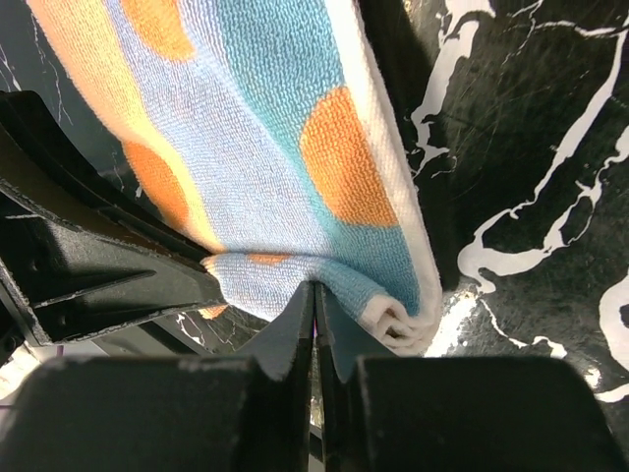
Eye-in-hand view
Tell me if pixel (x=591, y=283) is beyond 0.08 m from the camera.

Yes

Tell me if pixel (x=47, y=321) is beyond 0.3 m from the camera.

No

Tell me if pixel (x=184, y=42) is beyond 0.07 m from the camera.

Yes

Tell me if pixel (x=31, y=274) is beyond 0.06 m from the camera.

Yes

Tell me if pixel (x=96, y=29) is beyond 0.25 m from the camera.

No

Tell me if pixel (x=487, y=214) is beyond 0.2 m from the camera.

No

